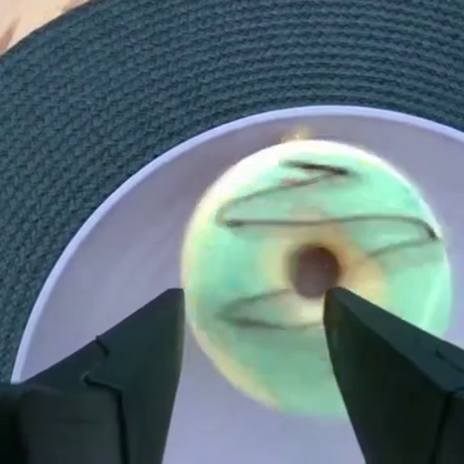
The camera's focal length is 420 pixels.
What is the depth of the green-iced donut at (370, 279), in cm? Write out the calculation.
Physical span ≈ 6.7 cm
Edge pixels: (210, 358), (413, 184)
Apparent span = √((413 - 210)² + (358 - 184)²) = 267 px
Depth = focal length · physical span / apparent span = 420 · 6.7 / 267 = 10.5 cm
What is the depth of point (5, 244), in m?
0.141
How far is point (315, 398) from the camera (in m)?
0.108
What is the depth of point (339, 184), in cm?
10.1
